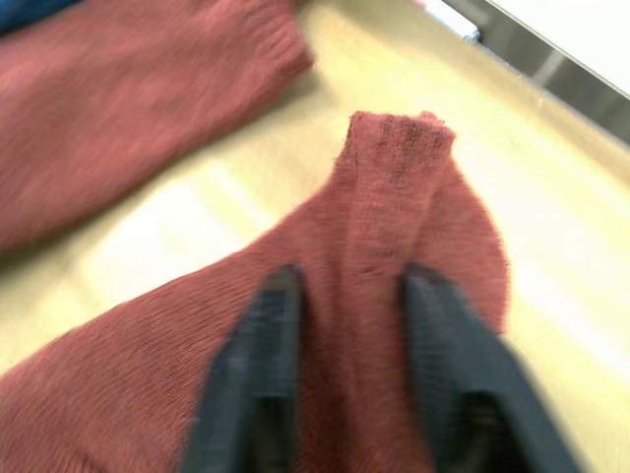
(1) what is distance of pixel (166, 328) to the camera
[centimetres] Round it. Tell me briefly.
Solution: 9 cm.
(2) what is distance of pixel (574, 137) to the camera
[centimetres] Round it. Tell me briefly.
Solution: Maybe 12 cm.
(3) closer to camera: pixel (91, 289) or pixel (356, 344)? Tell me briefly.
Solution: Pixel (356, 344) is in front.
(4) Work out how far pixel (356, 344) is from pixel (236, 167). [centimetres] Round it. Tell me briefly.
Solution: Just about 7 cm.
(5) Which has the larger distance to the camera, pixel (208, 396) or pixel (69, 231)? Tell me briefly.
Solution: Pixel (69, 231) is deeper.
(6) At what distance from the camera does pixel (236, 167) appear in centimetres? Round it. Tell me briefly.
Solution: It's 12 cm away.
